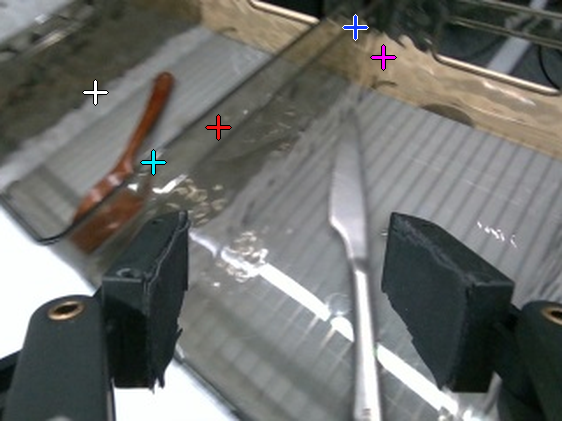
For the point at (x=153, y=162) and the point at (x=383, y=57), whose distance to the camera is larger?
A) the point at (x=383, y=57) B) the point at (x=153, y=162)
A)
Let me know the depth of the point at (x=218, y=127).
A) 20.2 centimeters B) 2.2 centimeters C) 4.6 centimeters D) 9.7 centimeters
A)
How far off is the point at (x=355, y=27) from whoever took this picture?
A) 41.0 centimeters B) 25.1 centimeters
B)
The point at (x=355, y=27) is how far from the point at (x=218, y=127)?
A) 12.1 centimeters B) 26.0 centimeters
A)
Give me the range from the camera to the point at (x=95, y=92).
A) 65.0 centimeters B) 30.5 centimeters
B)
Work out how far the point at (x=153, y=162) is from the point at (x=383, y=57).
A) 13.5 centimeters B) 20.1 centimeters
B)
